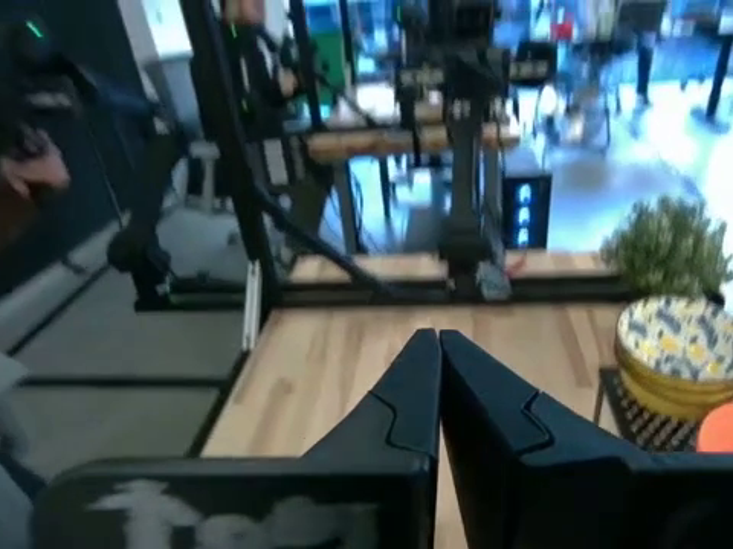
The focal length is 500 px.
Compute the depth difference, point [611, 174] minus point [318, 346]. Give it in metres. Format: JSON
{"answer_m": 2.54}

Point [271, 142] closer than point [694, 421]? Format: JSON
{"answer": false}

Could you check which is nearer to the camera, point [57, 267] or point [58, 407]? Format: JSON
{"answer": "point [58, 407]"}

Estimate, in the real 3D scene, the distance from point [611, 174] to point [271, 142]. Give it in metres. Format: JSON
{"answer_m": 2.54}

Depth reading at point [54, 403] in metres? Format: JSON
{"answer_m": 2.02}

